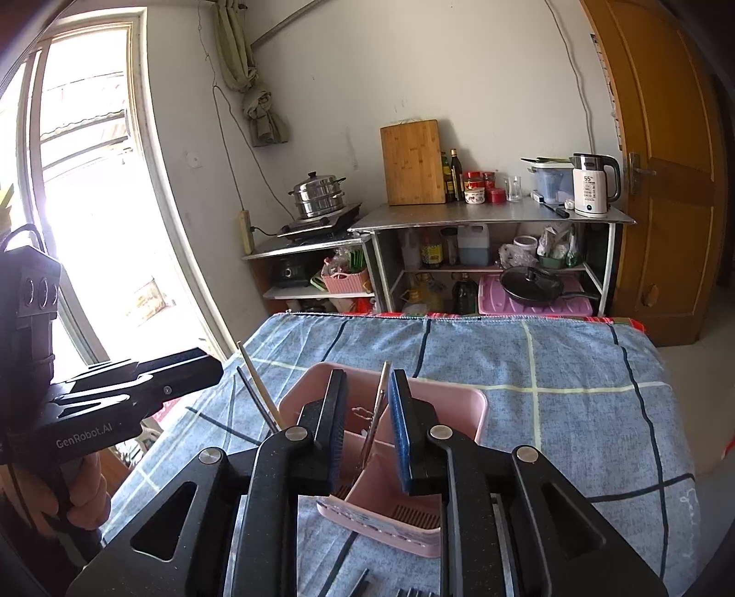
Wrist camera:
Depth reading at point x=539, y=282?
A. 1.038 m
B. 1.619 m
A.
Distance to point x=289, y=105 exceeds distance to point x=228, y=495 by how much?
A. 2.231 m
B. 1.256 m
B.
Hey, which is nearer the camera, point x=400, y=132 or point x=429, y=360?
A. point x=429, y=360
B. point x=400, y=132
A.
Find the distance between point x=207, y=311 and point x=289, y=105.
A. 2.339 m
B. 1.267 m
B.
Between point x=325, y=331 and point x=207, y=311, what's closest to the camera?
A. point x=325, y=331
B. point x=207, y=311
A.
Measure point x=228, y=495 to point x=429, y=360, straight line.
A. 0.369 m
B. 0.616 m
A.
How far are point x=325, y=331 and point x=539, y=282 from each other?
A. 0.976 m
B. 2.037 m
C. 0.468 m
A.
